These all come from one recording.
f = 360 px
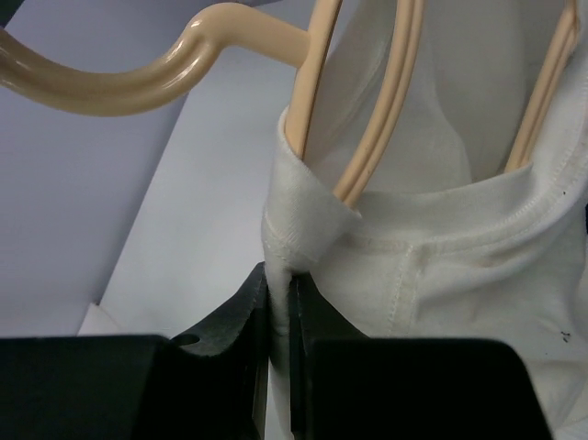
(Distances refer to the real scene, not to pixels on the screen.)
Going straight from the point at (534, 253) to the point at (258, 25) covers 18.3 cm.
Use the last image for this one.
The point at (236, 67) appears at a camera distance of 71.5 cm.
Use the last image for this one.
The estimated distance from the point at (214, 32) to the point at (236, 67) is 67.1 cm.
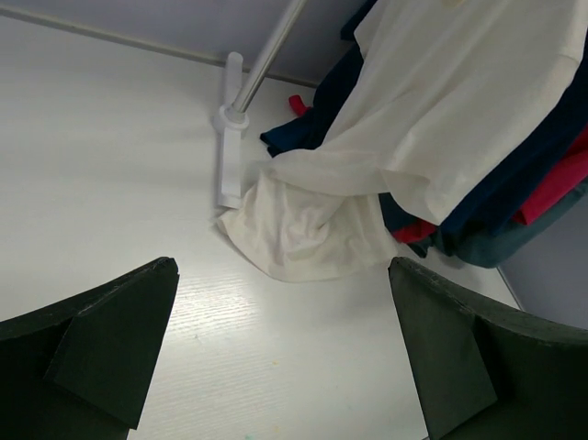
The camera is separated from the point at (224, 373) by 39.9 cm.
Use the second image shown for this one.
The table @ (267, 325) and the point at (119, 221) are 22.2 cm apart.
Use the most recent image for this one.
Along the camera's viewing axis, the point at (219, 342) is 41.5 cm out.
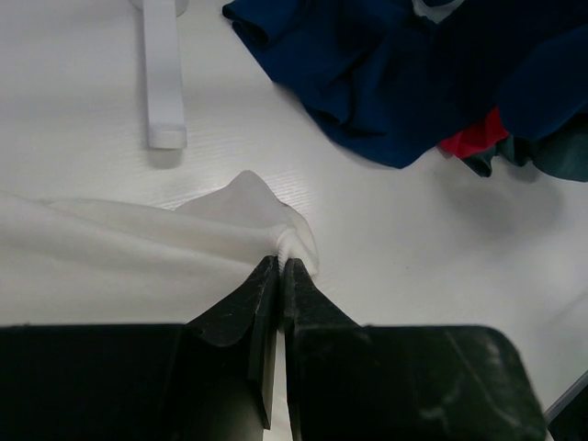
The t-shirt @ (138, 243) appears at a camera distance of 24.3 cm.
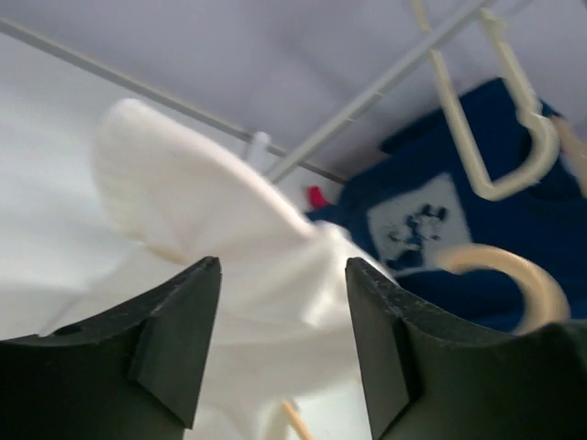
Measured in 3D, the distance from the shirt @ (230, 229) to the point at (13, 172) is 34.7 cm.
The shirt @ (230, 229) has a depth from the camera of 22.9 cm.
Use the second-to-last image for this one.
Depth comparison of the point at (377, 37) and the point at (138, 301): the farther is the point at (377, 37).
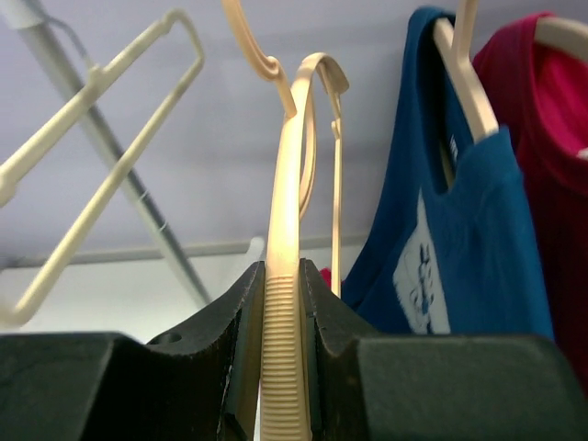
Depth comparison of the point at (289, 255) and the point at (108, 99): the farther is the point at (108, 99).
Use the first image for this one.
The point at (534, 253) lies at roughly 19.5 cm from the camera.
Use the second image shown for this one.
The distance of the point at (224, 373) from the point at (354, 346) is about 19.1 cm.
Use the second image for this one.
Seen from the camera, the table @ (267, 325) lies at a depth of 45.3 cm.
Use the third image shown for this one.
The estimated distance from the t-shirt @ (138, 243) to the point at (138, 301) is 4.1 cm.
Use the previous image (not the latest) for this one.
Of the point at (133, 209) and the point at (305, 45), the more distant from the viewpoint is the point at (305, 45).
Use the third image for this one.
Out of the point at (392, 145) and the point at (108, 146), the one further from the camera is the point at (392, 145).
